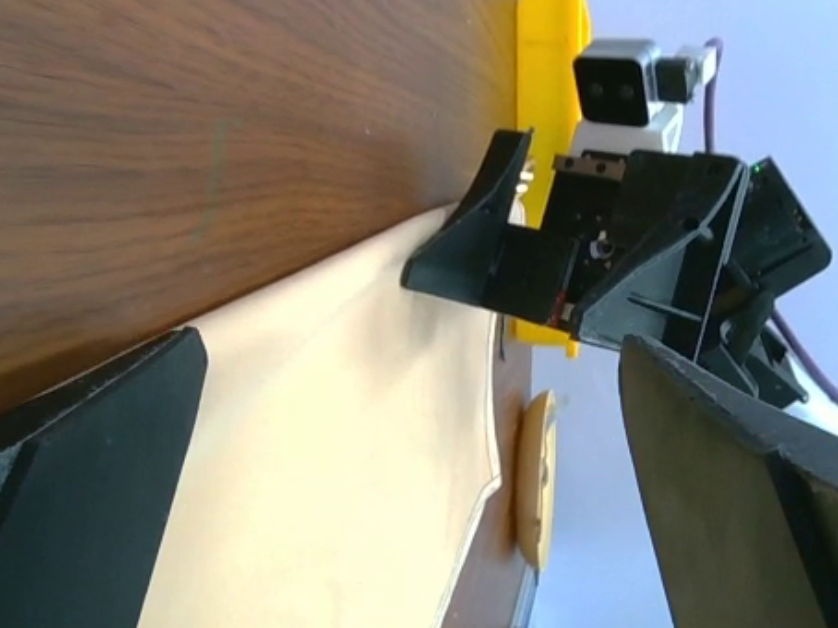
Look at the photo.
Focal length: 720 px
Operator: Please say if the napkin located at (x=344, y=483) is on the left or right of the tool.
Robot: Left, judging by the image.
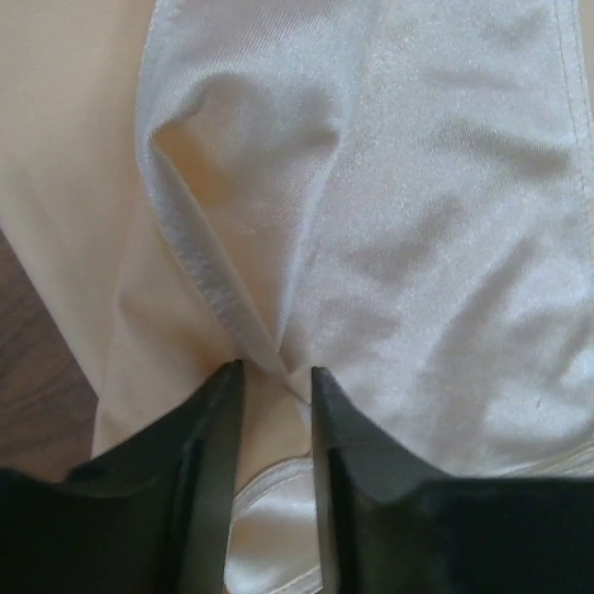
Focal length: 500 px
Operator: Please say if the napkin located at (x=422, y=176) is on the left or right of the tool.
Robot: Right, judging by the image.
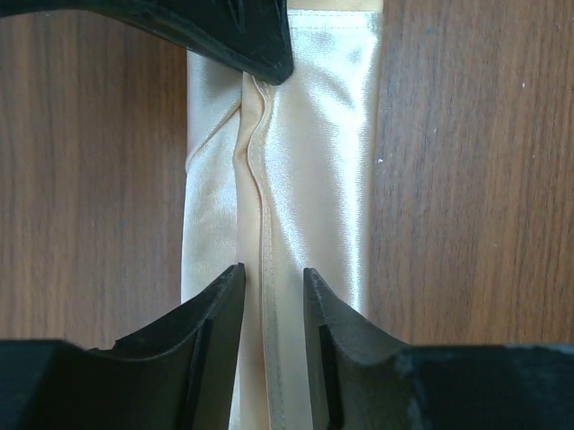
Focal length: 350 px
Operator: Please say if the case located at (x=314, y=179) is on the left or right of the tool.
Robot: Right, judging by the image.
